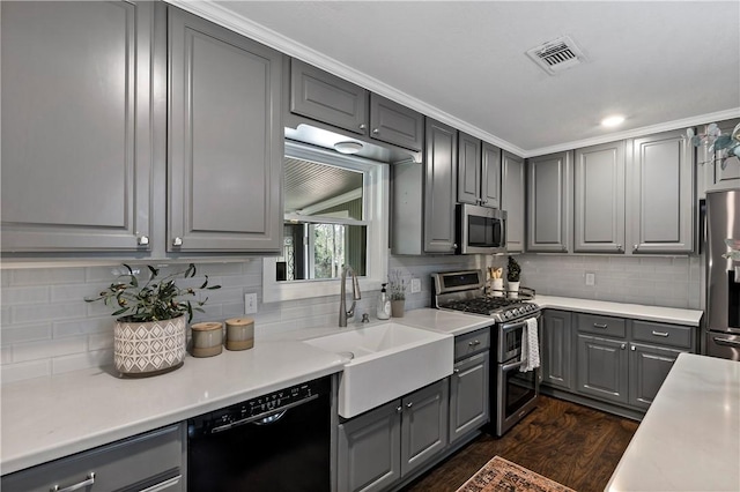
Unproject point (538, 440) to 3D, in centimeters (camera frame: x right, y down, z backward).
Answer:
(125, 144, -270)

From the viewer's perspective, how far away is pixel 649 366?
2883 millimetres

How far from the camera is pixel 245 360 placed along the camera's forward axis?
5.27 ft

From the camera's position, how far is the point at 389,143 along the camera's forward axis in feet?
7.82

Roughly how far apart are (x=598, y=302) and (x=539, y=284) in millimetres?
638

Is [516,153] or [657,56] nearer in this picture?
[657,56]

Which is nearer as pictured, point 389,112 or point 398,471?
point 398,471

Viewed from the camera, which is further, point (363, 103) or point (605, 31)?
point (363, 103)

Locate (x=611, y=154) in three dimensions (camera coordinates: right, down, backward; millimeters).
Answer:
(2204, -840, -3336)

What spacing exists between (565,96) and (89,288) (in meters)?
2.91

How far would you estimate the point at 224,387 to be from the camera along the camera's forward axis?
51.0 inches

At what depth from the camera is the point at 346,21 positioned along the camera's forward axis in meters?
1.67

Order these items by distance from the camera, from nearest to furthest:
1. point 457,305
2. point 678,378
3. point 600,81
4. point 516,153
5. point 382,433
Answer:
point 678,378 < point 382,433 < point 600,81 < point 457,305 < point 516,153

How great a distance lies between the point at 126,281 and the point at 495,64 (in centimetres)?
216

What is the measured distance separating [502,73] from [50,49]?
6.87 feet

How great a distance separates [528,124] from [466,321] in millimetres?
1732

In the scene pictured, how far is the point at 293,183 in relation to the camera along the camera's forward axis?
7.71 feet

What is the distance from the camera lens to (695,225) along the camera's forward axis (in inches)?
114

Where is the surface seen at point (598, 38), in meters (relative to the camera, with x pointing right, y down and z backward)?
(1.12, -1.01, -1.78)

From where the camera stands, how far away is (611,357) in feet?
10.0

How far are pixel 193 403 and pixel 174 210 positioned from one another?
74 centimetres

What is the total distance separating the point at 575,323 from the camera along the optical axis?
325cm

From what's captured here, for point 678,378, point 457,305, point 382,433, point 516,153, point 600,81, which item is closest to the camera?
point 678,378
